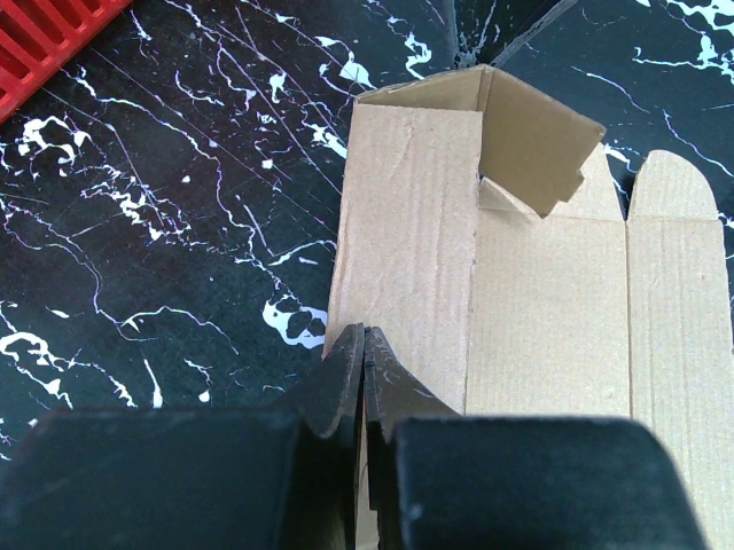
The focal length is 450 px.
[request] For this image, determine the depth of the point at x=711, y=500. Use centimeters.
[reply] 21.9cm, roughly.
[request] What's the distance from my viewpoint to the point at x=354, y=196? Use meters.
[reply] Its depth is about 0.165m.
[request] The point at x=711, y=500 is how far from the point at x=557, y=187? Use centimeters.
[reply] 17.5cm
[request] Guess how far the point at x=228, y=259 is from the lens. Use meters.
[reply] Around 0.252m.
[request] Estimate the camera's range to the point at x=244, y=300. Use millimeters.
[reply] Estimated at 247mm.
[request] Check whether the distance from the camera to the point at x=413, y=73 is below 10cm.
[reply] no
